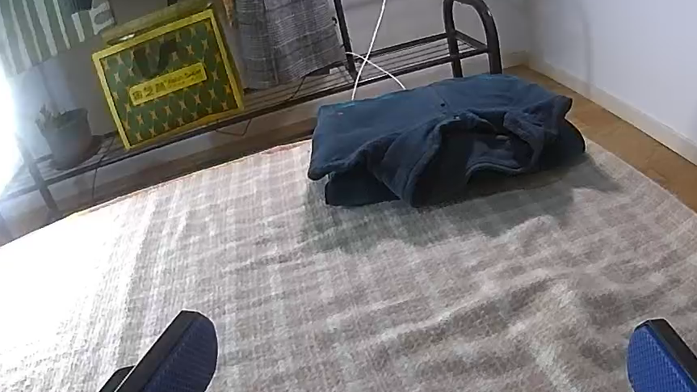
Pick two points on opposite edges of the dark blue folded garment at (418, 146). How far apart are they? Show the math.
True size ≈ 31.8 cm
Edge pixels: (307, 169), (566, 116)
Size in the image = √((566 − 307)² + (169 − 116)²) = 264 px
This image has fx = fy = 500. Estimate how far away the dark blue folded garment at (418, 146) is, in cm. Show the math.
Distance from the camera = focal length × true size / size in the image = 500 × 31.8 / 264 = 60.2 cm
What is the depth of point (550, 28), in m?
1.688
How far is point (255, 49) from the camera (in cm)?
103.6
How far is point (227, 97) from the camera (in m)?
1.206
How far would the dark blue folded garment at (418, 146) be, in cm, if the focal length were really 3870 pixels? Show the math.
Distance from the camera = focal length × true size / size in the image = 3870 × 31.8 / 264 = 466.2 cm
